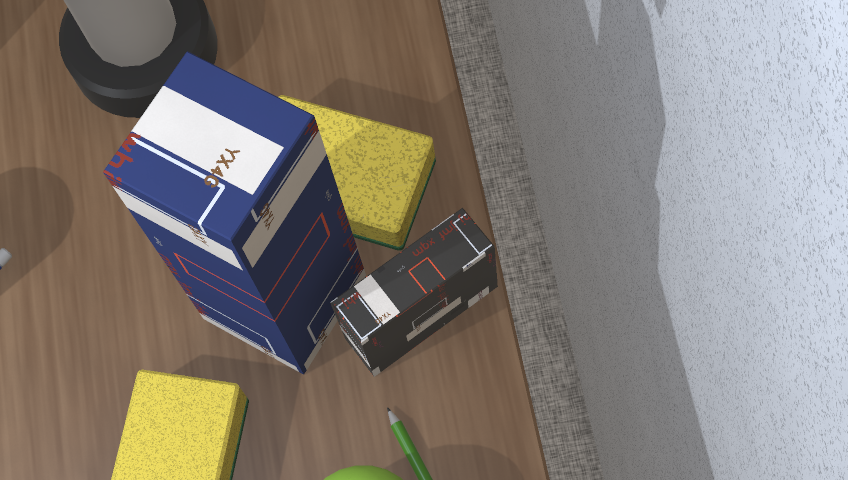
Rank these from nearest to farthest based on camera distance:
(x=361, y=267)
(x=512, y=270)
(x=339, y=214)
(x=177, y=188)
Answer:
(x=177, y=188), (x=339, y=214), (x=361, y=267), (x=512, y=270)

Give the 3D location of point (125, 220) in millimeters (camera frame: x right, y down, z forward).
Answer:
(-184, -12, 904)

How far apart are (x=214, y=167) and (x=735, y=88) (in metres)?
0.236

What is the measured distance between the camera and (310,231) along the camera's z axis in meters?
0.749

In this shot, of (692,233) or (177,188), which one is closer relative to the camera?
(177,188)

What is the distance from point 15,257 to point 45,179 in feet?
0.176

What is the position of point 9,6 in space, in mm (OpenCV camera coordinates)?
(-273, -154, 967)

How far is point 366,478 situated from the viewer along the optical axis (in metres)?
0.778

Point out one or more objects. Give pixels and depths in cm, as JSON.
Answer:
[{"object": "box", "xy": [417, 292], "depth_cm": 80.0}]

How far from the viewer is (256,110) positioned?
26.72 inches

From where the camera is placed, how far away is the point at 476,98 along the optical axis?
6.023ft

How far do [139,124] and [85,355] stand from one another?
240 millimetres

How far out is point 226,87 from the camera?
684mm

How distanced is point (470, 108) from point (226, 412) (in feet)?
3.468

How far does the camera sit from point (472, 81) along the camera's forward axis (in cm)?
184.5

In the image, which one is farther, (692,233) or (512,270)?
(512,270)

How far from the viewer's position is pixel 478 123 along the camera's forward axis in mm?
1823

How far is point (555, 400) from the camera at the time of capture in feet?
5.539
